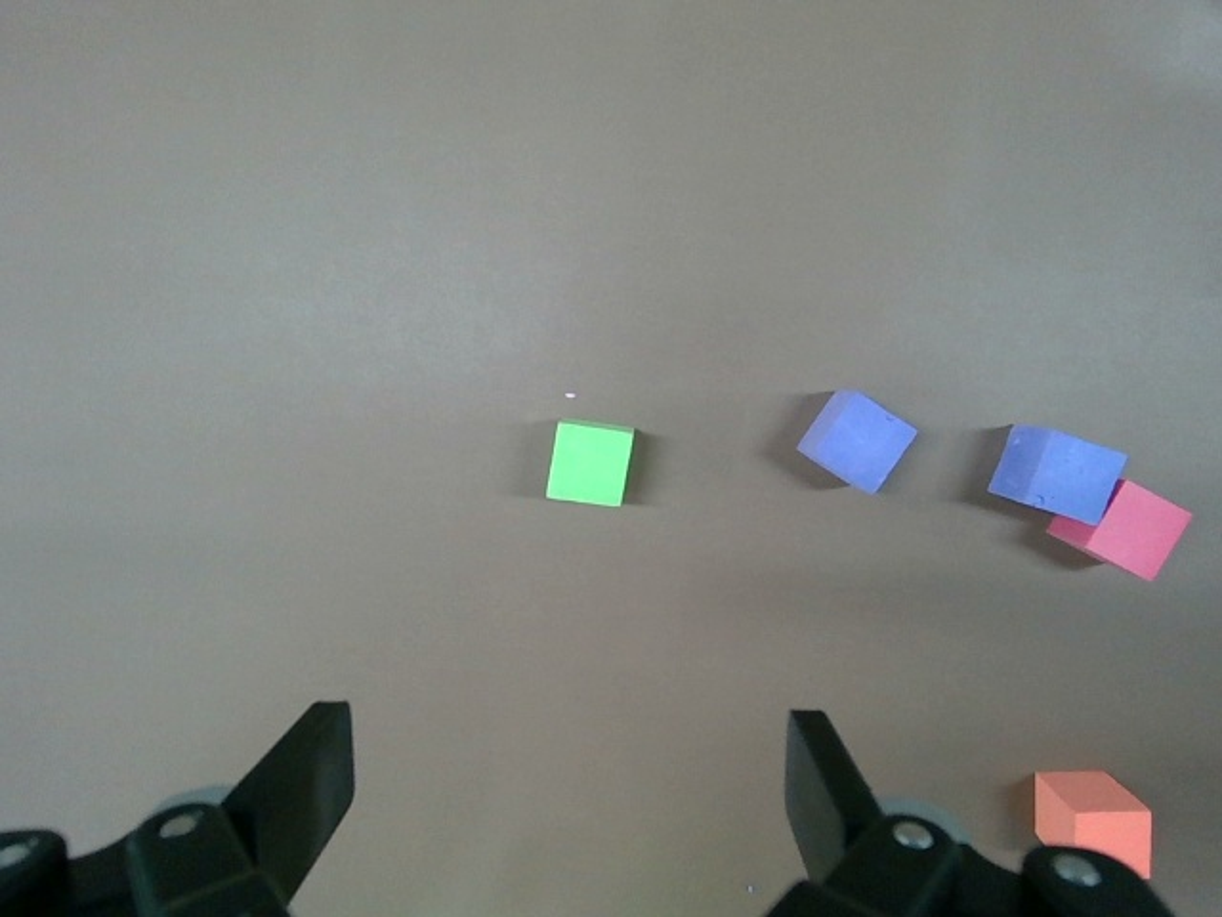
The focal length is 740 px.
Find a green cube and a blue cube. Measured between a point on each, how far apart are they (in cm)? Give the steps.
Green cube: at (592, 453), depth ≈ 57.9 cm
Blue cube: at (860, 440), depth ≈ 56.9 cm
Offset in the image plane ≈ 20.6 cm
Depth offset = 57.9 - 56.9 = 1.0 cm
Distance = sqrt(offset in the image plane^2 + depth offset^2) = sqrt(20.6^2 + 1.0^2) = 20.6 cm
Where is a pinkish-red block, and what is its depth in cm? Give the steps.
Position in the image: (1138, 533)
Edge pixels: (1101, 558), (1139, 486)
Span in pixels = sqrt((1139 - 1101)^2 + (558 - 486)^2) = 81 px
Real span ≈ 6.3 cm
Depth = focal length * real span / span in pixels = 740 * 6.3 / 81 = 57.6 cm
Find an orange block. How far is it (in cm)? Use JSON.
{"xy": [1083, 810], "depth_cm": 60.0}
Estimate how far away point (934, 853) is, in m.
0.101
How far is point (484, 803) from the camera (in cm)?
67.7
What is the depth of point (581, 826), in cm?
67.6
